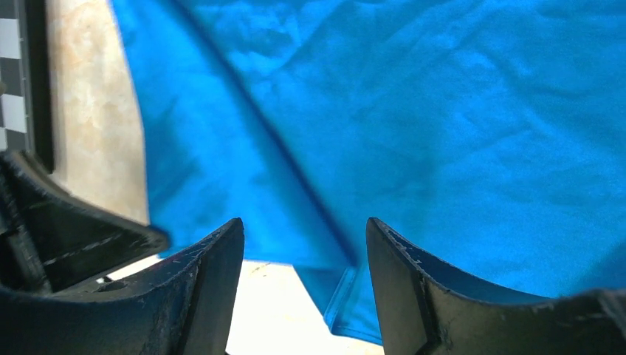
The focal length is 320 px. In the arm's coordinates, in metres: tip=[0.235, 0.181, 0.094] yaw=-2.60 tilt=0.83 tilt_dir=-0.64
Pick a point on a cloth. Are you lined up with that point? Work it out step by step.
Cloth: pixel (422, 114)
Where the gripper would land if lowered straight down: (351, 197)
Error right in the image ~ 0.046 m
Error up in the image ~ 0.055 m
Image right, in the arm's axes = (cos(yaw), sin(yaw)) = (cos(-2.60), sin(-2.60)) = (-0.857, -0.516)
Image up, in the arm's axes = (-sin(yaw), cos(yaw)) = (0.516, -0.857)
Move = error right * image right + error up * image up = 0.046 * (-0.857, -0.516) + 0.055 * (0.516, -0.857) = (-0.011, -0.071) m
New position = tip + move = (0.235, 0.181) + (-0.011, -0.071) = (0.224, 0.110) m
Length of the move = sqrt((-0.011)**2 + (-0.071)**2) = 0.072 m
Lined up (within 0.02 m)? 0.072 >= 0.02, so no
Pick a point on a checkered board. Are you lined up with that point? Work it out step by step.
Checkered board: pixel (14, 122)
Where the gripper would land if lowered straight down: (351, 197)
Error right in the image ~ -0.352 m
Error up in the image ~ 0.055 m
Image right, in the arm's axes = (cos(yaw), sin(yaw)) = (cos(-2.60), sin(-2.60)) = (-0.857, -0.516)
Image up, in the arm's axes = (-sin(yaw), cos(yaw)) = (0.516, -0.857)
Move = error right * image right + error up * image up = -0.352 * (-0.857, -0.516) + 0.055 * (0.516, -0.857) = (0.330, 0.134) m
New position = tip + move = (0.235, 0.181) + (0.330, 0.134) = (0.565, 0.315) m
Length of the move = sqrt(0.330**2 + 0.134**2) = 0.356 m
Lined up (within 0.02 m)? 0.356 >= 0.02, so no
